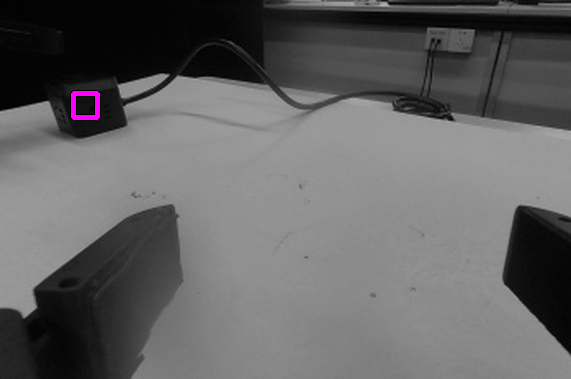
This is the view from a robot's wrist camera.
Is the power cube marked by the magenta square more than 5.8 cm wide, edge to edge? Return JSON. {"value": true}
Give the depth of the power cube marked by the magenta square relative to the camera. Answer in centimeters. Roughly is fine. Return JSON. {"value_cm": 38}
